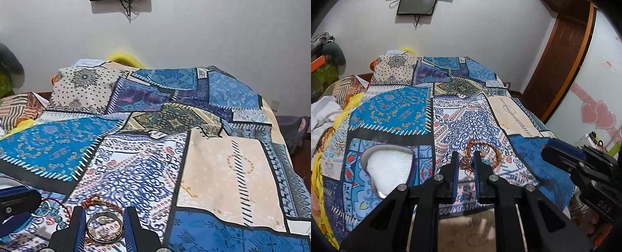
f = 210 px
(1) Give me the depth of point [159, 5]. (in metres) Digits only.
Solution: 1.30
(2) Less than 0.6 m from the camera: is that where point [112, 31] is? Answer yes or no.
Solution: no
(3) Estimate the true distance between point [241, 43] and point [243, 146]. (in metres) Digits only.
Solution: 1.26
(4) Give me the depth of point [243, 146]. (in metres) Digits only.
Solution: 0.40
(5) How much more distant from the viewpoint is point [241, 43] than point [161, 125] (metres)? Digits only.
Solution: 0.87
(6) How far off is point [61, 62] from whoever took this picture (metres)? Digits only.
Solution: 1.52
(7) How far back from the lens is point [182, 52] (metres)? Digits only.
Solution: 1.46
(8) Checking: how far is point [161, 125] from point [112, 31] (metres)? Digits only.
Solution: 1.16
